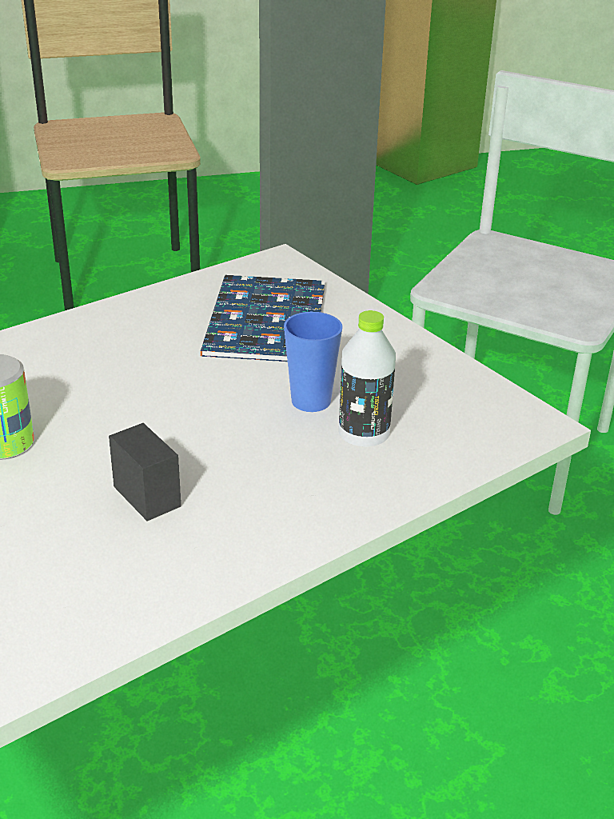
1. is the surface at (183, 245) further away than 7 feet from cam
(Y/N)
Y
2. is the book at (257, 316) further away than 10 feet from cam
(Y/N)
N
3. is the surface at (393, 337) further away than 9 feet from cam
(Y/N)
N
4. is the box at (145, 471) further away than 2 feet from cam
(Y/N)
Y
5. is the bottle at (367, 383) further away than 8 feet from cam
(Y/N)
N
6. is the cup at (312, 358) further away than 7.3 feet from cam
(Y/N)
N
